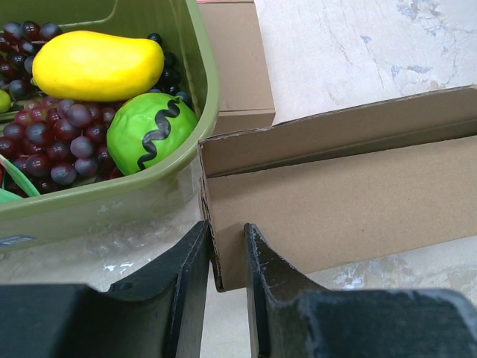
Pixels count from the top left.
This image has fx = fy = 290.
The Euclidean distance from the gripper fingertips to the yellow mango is 21.3 cm.
